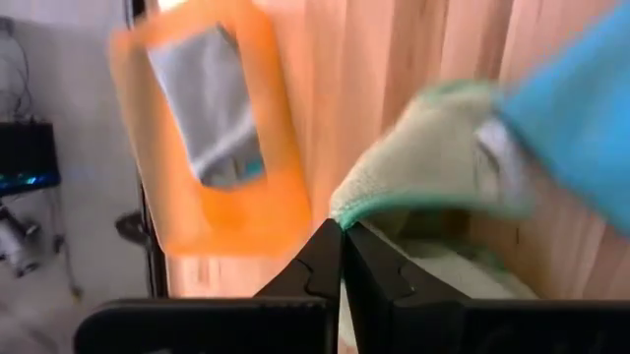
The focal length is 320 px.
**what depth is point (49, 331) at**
300.1 cm

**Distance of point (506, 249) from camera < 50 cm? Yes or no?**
yes

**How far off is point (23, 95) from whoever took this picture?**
233.4 cm

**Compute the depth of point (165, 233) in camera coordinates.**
40.4 cm

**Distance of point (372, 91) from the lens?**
28.7 cm

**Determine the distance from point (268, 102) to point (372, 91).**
10.1 cm

